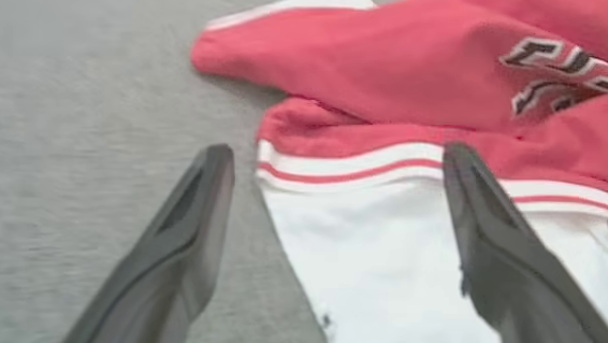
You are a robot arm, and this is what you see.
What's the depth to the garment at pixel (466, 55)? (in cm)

around 21.3 cm

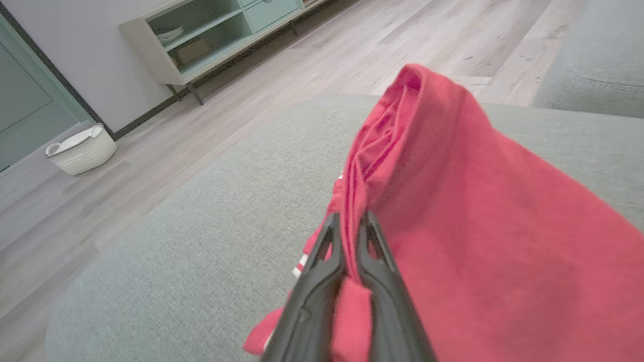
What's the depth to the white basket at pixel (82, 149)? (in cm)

around 173.8 cm

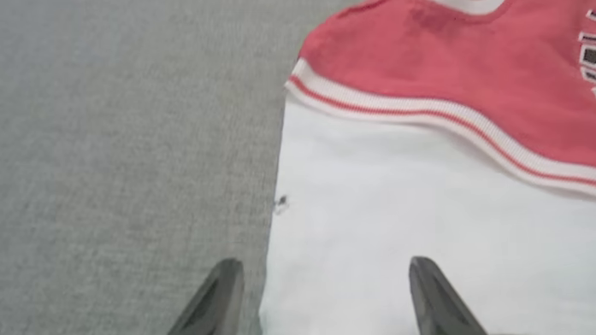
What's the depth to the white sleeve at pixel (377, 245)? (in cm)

around 12.8 cm

